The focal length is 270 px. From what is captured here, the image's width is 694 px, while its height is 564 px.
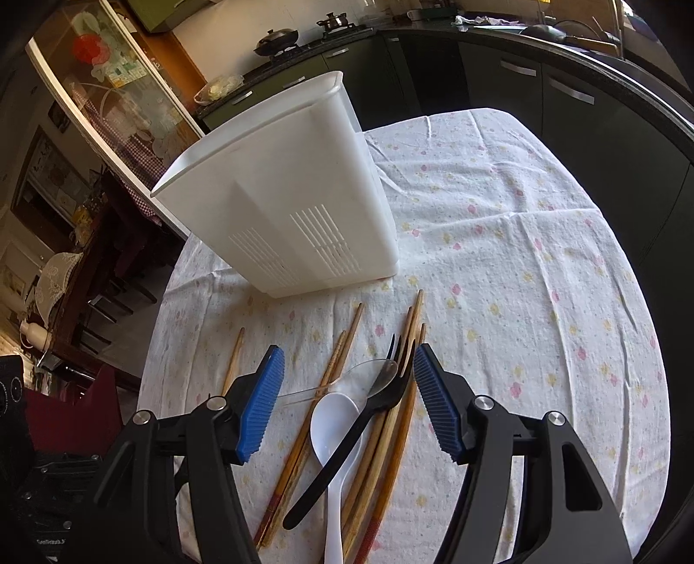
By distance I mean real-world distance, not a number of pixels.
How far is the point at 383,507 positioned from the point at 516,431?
0.125 metres

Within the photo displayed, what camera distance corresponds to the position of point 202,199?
14.6 centimetres

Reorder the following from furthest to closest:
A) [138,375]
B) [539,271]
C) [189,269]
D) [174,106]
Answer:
[138,375], [174,106], [189,269], [539,271]

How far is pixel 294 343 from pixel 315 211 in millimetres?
120

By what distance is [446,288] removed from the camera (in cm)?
20.2

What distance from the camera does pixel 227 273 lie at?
315 mm

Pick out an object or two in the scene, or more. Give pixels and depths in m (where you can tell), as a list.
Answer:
- dark kitchen counter (564, 65)
- white spoon (336, 437): 0.173 m
- white slotted utensil holder (286, 208): 0.156 m

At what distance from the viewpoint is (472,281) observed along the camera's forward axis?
195 mm

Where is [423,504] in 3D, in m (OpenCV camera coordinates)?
(0.051, 0.142, 0.126)

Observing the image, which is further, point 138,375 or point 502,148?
point 138,375

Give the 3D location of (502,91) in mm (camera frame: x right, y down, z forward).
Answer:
(462, -571, 520)

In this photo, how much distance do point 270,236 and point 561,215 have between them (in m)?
0.259

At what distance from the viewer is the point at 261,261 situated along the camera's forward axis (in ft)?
0.675

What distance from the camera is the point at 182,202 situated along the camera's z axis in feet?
0.481

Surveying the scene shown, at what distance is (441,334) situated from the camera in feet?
0.606

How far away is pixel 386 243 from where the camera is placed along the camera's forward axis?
0.189 m

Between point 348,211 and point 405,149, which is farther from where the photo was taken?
point 405,149

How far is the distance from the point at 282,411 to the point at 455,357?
142mm
